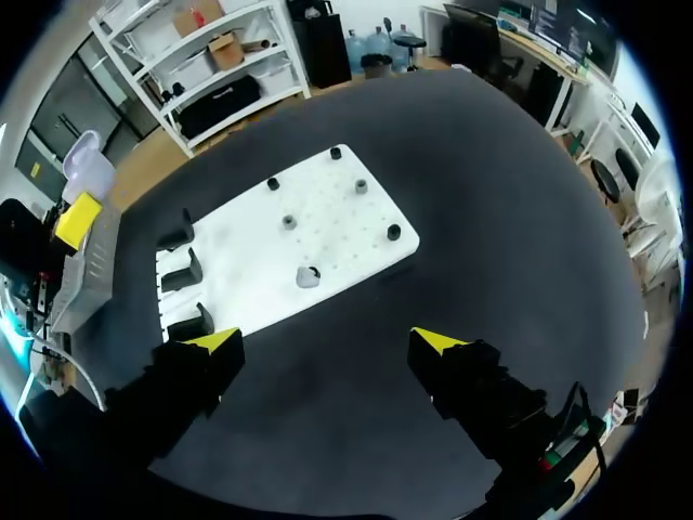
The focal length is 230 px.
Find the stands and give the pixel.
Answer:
(185,268)

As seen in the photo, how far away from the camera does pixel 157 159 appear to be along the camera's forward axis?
72.55 inches

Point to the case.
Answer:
[86,163]

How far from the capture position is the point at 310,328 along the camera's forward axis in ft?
0.619

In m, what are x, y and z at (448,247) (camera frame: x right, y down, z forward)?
(0.107, -0.005, 0.194)

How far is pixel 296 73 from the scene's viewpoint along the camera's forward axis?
1405 millimetres

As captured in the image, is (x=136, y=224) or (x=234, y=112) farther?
(x=234, y=112)

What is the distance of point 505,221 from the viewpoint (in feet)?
0.627

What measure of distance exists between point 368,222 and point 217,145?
315mm

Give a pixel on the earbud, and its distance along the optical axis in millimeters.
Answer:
(305, 277), 166 millimeters

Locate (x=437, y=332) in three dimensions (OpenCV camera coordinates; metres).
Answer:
(0.086, 0.066, 0.167)

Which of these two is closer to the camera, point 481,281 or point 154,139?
point 481,281

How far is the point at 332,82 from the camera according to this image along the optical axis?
5.496 ft

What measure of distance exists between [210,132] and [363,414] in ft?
6.809

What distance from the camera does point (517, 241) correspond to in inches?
7.10

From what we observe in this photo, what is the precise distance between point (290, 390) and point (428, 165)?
27.1 cm

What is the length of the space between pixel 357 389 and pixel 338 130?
1.003 ft

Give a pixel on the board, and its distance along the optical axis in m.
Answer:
(326, 222), 0.220 m

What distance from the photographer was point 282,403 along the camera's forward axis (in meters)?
0.165

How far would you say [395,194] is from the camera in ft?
0.743

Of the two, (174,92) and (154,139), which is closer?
(174,92)
